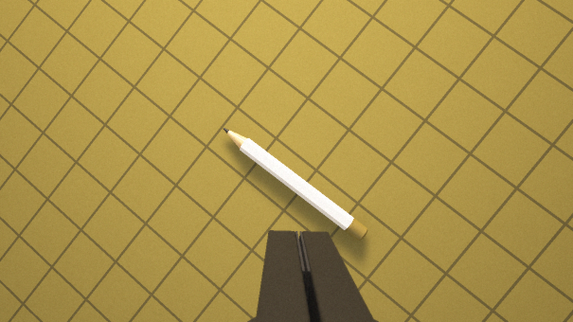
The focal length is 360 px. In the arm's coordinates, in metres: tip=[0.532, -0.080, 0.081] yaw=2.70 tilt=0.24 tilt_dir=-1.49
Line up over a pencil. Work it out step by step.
Pencil: at (299, 186)
Going straight down, the gripper lands at: (305, 218)
Gap right in the image: about -0.004 m
Gap up in the image: about 0.019 m
Image right, in the arm's axes = (cos(yaw), sin(yaw)) = (cos(2.70), sin(2.70)) = (-0.904, 0.427)
Image up, in the arm's axes = (-sin(yaw), cos(yaw)) = (-0.427, -0.904)
Move = gap right * image right + gap up * image up = -0.004 * (-0.904, 0.427) + 0.019 * (-0.427, -0.904) = (-0.004, -0.019) m
Goal = tip + move = (0.532, -0.080) + (-0.004, -0.019) = (0.528, -0.099) m
Distance to move = sqrt((-0.004)^2 + (-0.019)^2) = 0.019 m
Lined up to begin with (within 0.02 m)? 0.019 < 0.02, so yes
